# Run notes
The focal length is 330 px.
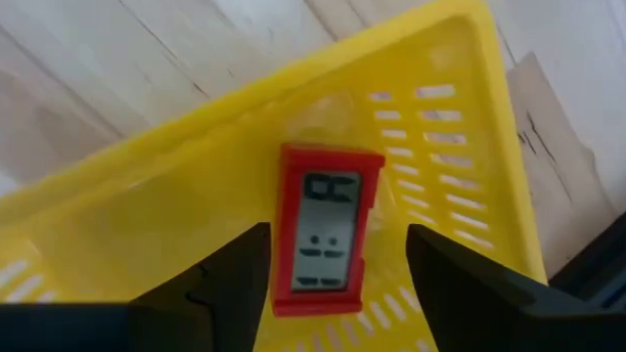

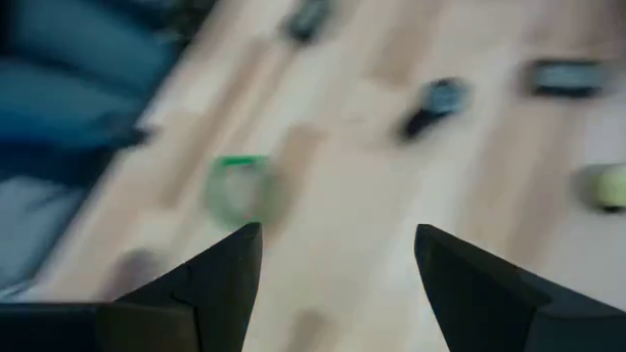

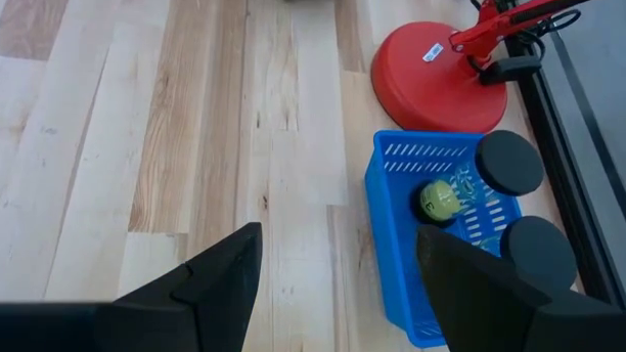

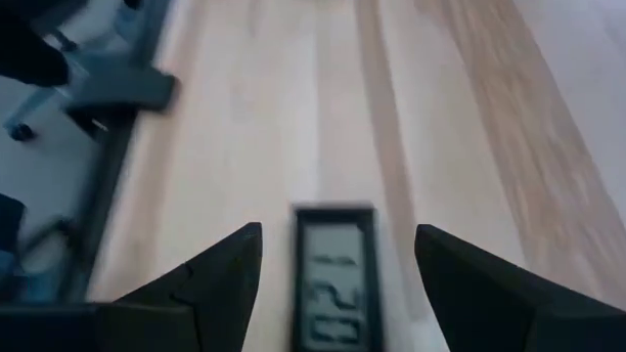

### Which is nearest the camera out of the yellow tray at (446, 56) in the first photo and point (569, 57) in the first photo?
the yellow tray at (446, 56) in the first photo

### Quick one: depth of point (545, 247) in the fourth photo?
Looks like 0.141 m.

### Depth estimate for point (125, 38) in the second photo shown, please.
It's 0.366 m away.

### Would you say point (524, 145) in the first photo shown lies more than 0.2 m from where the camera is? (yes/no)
no

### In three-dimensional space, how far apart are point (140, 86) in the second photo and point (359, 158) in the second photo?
About 0.244 m.

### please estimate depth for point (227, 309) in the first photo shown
0.067 m.

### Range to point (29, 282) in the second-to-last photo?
It's about 0.218 m away.

